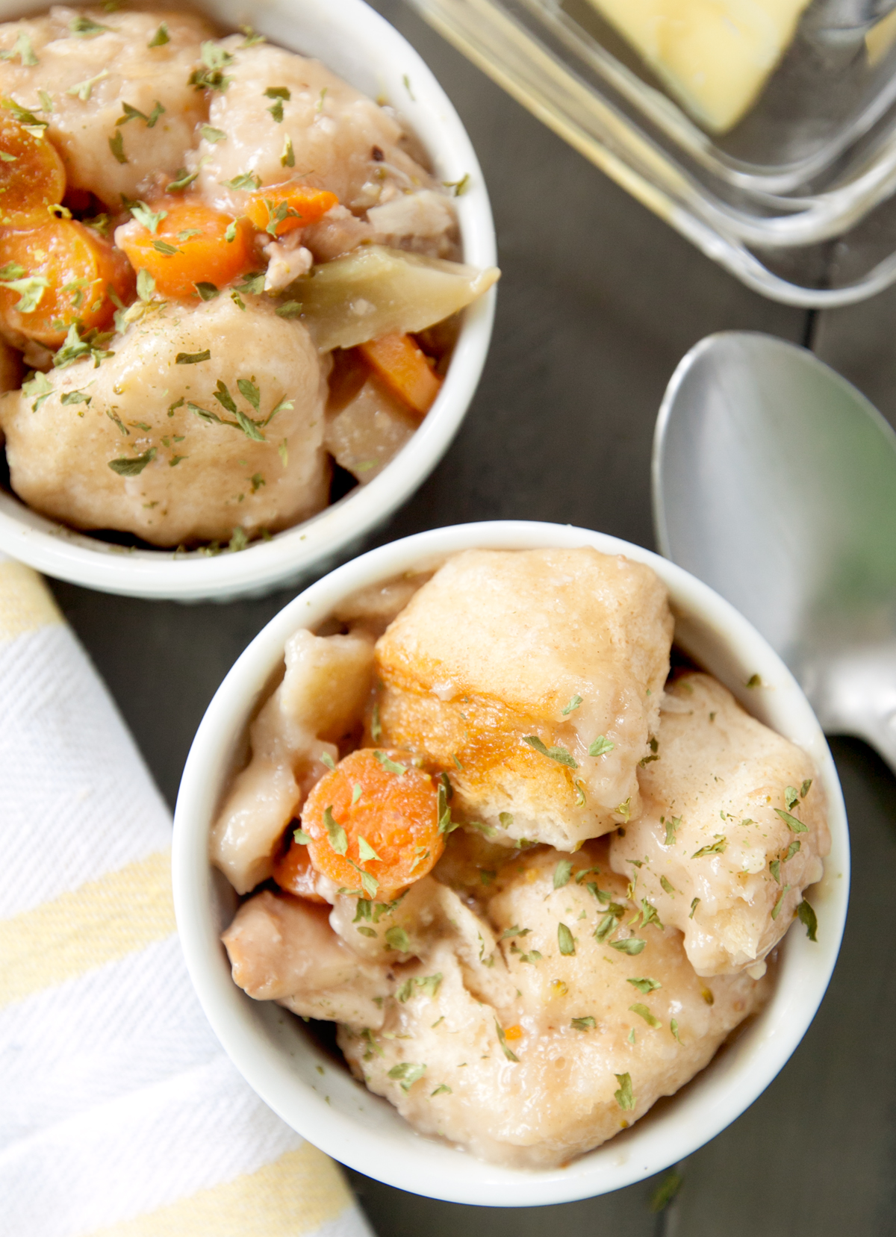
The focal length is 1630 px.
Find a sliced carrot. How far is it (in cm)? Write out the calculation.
Location: (372, 823)
Edges: (369, 747), (376, 897)
Span in pixels = √((376 − 369)² + (897 − 747)²) = 150 px
Actual span ≈ 2.2 cm
Distance = focal length × actual span ÷ span in pixels = 1630 × 2.2 ÷ 150 = 23.9 cm
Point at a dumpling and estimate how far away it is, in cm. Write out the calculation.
Location: (530, 685)
Edges: (502, 552), (564, 849)
Span in pixels = √((564 − 502)² + (849 − 552)²) = 303 px
Actual span ≈ 4.3 cm
Distance = focal length × actual span ÷ span in pixels = 1630 × 4.3 ÷ 303 = 23.1 cm
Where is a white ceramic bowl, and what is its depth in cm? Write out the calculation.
Location: (372, 1114)
Edges: (213, 1026), (832, 768)
Span in pixels = √((832 − 213)² + (1026 − 768)²) = 671 px
Actual span ≈ 9.9 cm
Distance = focal length × actual span ÷ span in pixels = 1630 × 9.9 ÷ 671 = 24.0 cm
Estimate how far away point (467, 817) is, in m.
0.24
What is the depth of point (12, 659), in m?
0.28
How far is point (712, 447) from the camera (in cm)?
30.8
